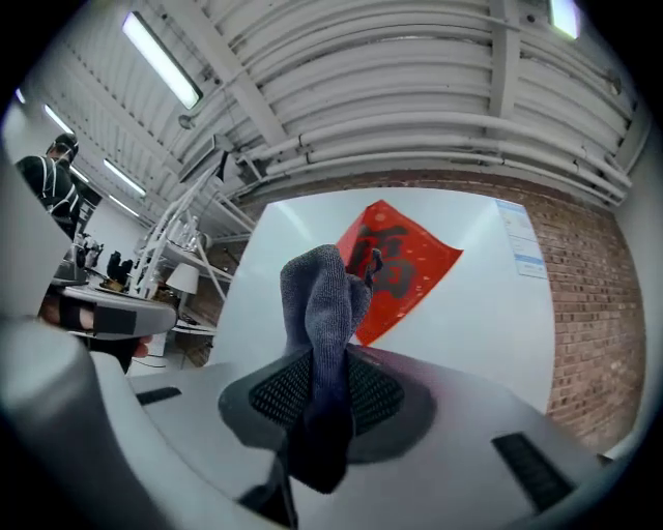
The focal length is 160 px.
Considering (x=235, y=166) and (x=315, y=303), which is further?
(x=235, y=166)

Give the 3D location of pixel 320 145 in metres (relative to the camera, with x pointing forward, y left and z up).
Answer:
(1.130, 0.073, 1.031)

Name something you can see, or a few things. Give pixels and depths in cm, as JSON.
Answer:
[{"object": "blue-grey knitted cloth", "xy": [319, 310], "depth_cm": 9.9}]

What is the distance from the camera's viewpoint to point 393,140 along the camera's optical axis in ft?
2.83

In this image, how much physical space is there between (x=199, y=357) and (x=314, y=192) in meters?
1.83

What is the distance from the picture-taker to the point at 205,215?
42.25 inches

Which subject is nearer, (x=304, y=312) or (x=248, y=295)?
(x=304, y=312)

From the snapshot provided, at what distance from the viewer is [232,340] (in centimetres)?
21.8

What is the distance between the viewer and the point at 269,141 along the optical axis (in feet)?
3.92

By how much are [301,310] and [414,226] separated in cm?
17.1

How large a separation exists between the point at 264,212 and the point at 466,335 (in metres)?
0.40

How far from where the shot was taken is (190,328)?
0.77 meters

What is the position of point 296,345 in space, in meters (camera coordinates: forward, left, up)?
(0.111, 0.025, -0.060)

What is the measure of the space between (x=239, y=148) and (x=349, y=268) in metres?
2.17

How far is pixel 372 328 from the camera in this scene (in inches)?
6.14

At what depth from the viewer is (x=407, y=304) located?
0.15 m

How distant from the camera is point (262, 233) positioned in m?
0.29

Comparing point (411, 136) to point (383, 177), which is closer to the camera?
point (411, 136)
